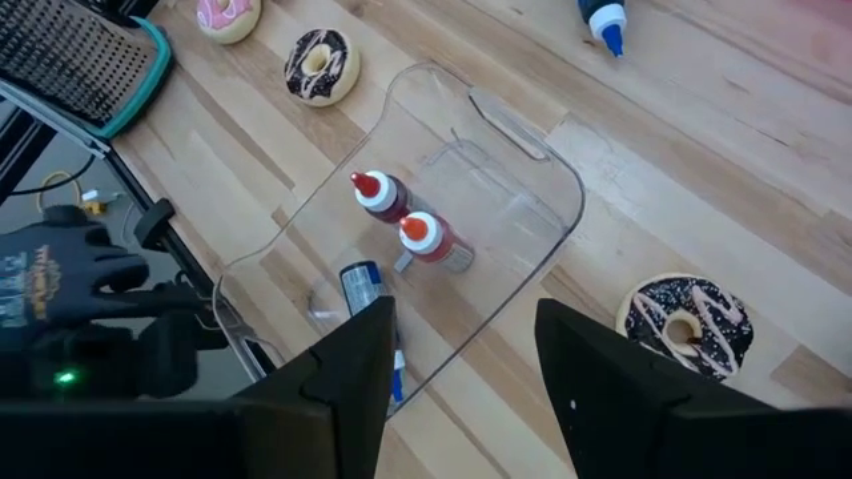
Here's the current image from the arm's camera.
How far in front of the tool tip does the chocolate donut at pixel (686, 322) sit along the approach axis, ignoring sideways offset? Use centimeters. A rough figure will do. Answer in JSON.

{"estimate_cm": 17}

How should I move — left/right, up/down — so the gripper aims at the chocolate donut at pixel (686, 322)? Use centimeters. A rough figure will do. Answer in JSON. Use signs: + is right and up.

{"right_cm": 17, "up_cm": -10}

